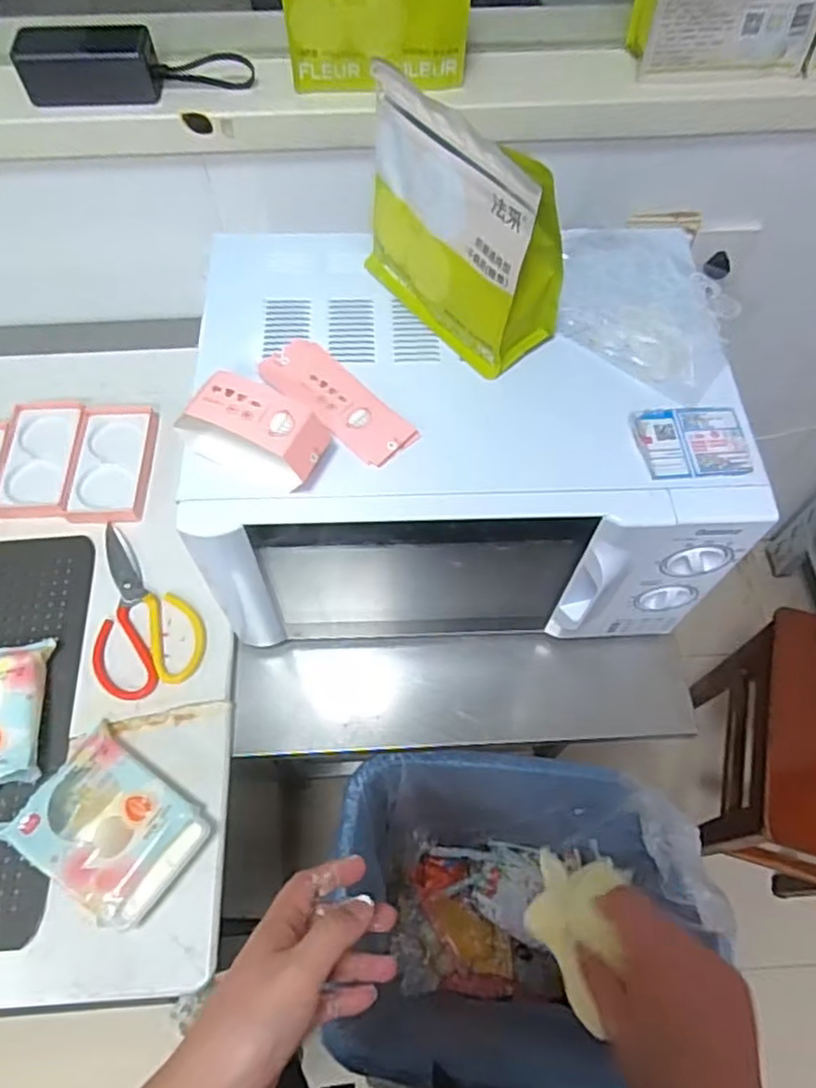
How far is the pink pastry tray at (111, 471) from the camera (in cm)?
79.8
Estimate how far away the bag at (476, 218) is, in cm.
52.9
